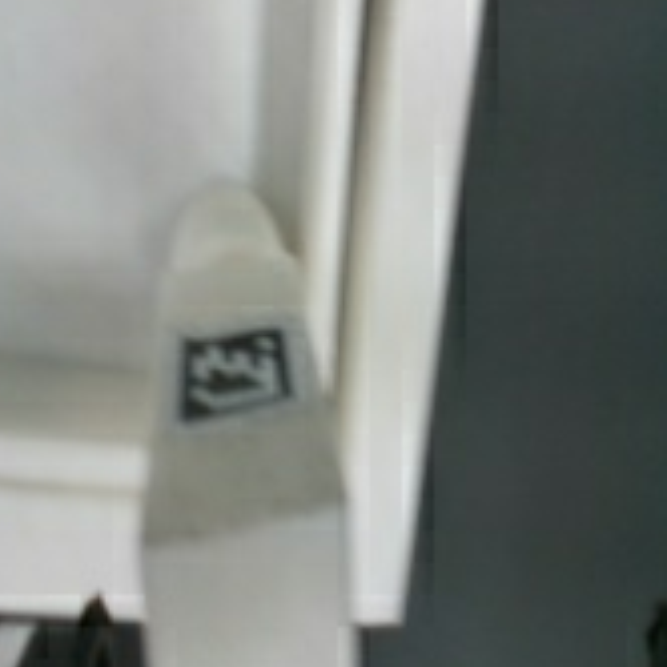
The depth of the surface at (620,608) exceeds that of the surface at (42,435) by 9 centimetres.
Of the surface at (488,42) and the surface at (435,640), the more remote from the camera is the surface at (435,640).
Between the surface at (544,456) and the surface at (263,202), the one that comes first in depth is the surface at (263,202).
